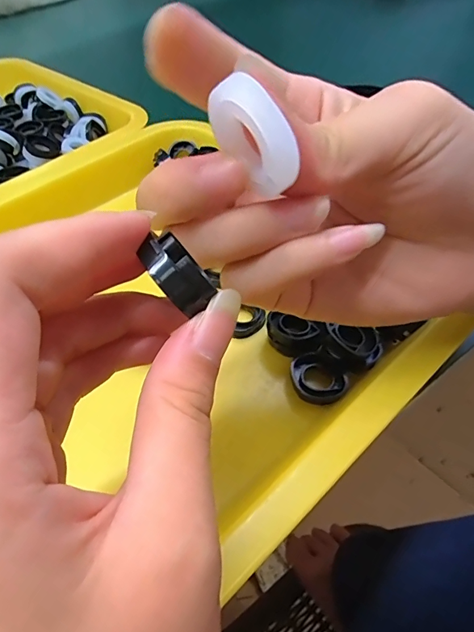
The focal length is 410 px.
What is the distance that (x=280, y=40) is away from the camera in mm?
766

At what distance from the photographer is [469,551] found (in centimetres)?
27.6

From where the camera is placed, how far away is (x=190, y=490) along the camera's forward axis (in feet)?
0.25

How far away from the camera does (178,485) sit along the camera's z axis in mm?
77

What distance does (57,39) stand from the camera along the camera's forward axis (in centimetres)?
66.3

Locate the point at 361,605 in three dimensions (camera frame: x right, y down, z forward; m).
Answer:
(0.093, 0.237, 0.335)

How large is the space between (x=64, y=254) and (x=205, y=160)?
5.1 centimetres

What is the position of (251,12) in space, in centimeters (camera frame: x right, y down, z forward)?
(0.0, -47.2, 74.9)

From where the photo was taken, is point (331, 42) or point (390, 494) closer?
point (331, 42)

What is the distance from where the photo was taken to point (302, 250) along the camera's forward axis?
11.9 centimetres

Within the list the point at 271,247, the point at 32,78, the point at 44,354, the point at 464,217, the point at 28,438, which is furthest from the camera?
the point at 32,78

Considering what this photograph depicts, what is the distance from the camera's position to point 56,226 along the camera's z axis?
2.98 inches

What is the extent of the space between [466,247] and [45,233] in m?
0.13

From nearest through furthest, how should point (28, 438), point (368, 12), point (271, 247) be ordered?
point (28, 438) < point (271, 247) < point (368, 12)

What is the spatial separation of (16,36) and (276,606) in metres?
0.87

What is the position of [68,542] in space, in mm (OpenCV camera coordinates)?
(-29, 39, 61)

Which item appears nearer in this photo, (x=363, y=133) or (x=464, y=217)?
(x=363, y=133)

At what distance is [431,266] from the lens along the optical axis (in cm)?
15.1

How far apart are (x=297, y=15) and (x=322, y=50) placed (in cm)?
6.3

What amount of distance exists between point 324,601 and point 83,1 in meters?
0.95

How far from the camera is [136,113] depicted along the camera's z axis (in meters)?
0.35

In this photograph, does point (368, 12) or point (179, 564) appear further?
point (368, 12)

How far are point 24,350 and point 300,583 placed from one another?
1.547 feet
